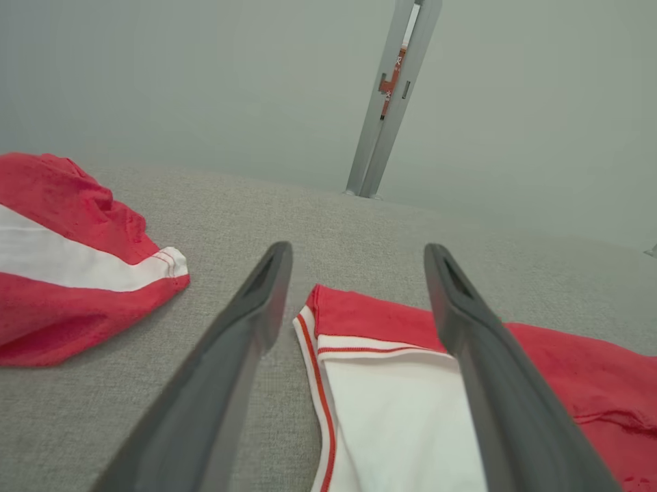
Tell me how far into the scene pixel (x=135, y=213) sits, measured from the camera. I need it in millimetres. Digits only. 288
How far from the camera would you say pixel (x=645, y=276) is, in millimetres? Digits only. 480
I want to know how far pixel (x=523, y=306) is from the camera. I need it in millimetres. Digits only. 322
is pixel (x=393, y=34) more distant from the lens than pixel (x=628, y=452) Yep.
Tell me if pixel (x=1, y=356) is beyond 300 mm from the camera. Nope.
